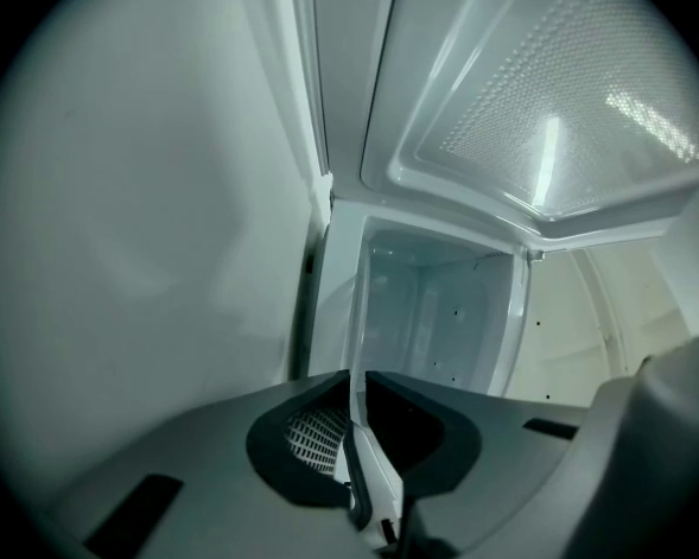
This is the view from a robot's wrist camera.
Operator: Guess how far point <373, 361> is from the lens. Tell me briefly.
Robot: 15.3 inches.
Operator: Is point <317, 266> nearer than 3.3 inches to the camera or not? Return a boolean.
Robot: false
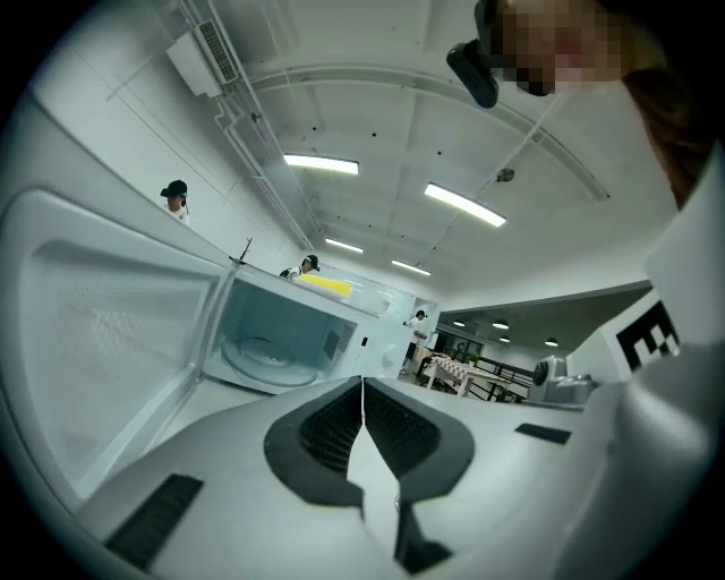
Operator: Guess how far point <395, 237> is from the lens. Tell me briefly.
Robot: 177.1 inches.
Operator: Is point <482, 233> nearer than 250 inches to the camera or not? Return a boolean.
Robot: true
